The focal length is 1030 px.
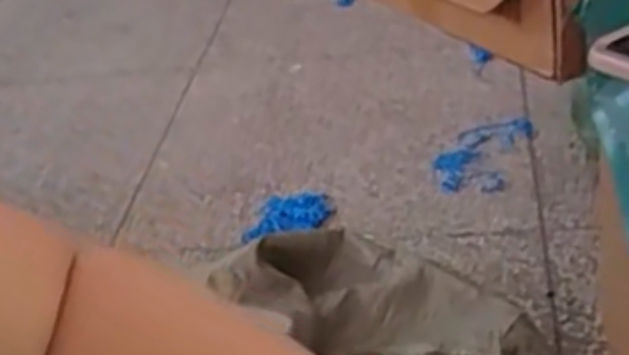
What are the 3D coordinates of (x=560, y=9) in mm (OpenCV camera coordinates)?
(184, -125, 768)

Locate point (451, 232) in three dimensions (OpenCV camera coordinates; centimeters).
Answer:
(24.7, 9.9, 185.0)

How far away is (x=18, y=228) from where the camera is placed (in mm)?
343

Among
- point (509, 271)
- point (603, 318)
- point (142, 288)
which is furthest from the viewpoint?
point (509, 271)

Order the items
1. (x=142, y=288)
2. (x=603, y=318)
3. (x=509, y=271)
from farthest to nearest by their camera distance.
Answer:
(x=509, y=271) → (x=603, y=318) → (x=142, y=288)

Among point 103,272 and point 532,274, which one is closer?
point 103,272

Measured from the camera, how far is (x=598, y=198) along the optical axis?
72.23 inches

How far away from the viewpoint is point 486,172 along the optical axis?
1.958 meters

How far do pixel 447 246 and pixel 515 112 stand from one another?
40.7 cm

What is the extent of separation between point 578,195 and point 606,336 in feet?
1.202

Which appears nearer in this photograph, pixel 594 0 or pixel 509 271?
pixel 594 0

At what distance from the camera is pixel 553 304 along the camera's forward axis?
1631 mm

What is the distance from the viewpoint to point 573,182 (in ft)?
6.199

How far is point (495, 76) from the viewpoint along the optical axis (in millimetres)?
2104

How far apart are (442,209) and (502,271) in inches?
9.52

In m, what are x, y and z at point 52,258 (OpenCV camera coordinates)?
(-0.087, 0.027, 0.341)

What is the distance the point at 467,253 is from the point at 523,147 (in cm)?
38.7

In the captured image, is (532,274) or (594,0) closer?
(594,0)

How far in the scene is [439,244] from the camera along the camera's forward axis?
1823 mm

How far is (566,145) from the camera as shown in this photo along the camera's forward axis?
6.698 ft

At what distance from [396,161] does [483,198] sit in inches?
10.38

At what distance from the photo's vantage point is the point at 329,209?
6.622 feet

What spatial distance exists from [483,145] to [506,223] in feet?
1.056
